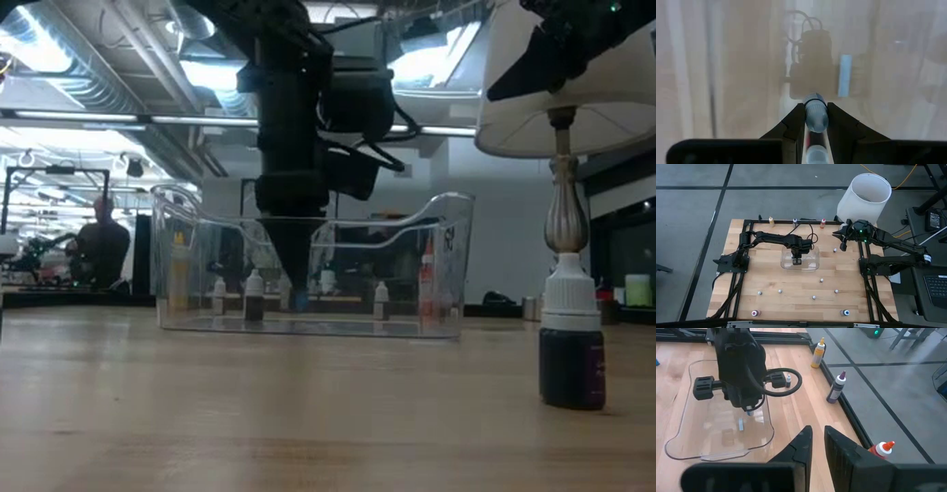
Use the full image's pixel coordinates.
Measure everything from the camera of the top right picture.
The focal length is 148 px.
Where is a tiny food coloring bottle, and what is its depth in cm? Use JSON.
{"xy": [816, 113], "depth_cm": 9.3}
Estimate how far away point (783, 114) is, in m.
0.150
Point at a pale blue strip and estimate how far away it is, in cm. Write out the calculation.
Pixel: (844, 82)
Edges: (843, 96), (846, 54)
Span in pixels = √((846 − 843)² + (96 − 54)²) = 42 px
True span ≈ 4.0 cm
Depth = focal length × true span / span in pixels = 148 × 4.0 / 42 = 14.1 cm
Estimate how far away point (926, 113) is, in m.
0.143
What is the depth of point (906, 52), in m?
0.132
